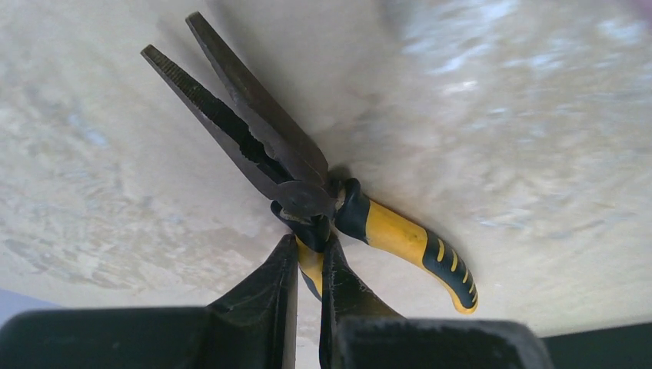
The distance from the camera to the spot at 475,210 is 0.121 meters.
The spot at 475,210 and the spot at 440,116 sit about 0.046 meters from each other.
The spot at 55,97 and the spot at 545,284 are 0.210 meters apart.
Seen from the camera, the spot at 389,215 lies at a depth of 0.124 meters.
